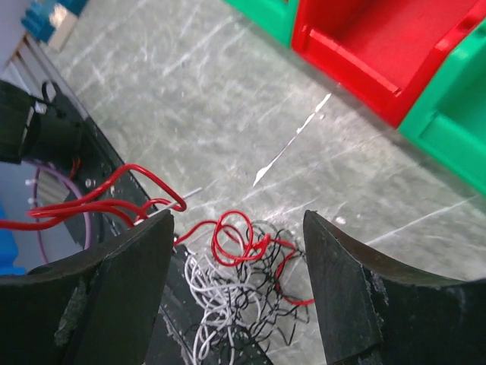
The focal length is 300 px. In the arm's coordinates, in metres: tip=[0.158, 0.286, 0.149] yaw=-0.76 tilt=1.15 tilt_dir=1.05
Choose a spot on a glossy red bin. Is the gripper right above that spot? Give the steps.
Glossy red bin: pixel (383, 49)
Where the gripper would land: (314, 230)
Error right in the image ≈ 0.071 m
Error up in the image ≈ 0.155 m
Image right, in the arm's axes = (cos(yaw), sin(yaw)) = (cos(-0.76), sin(-0.76)) = (0.725, -0.689)
Image up, in the arm's axes = (-sin(yaw), cos(yaw)) = (0.689, 0.725)
Move = error right · image right + error up · image up = 0.071 · (0.725, -0.689) + 0.155 · (0.689, 0.725) = (0.158, 0.063) m
New position = tip + move = (0.158, 0.286) + (0.158, 0.063) = (0.316, 0.349) m
Length of the move = √(0.158² + 0.063²) = 0.170 m
Lined up (within 0.02 m)? 0.170 ≥ 0.02, so no
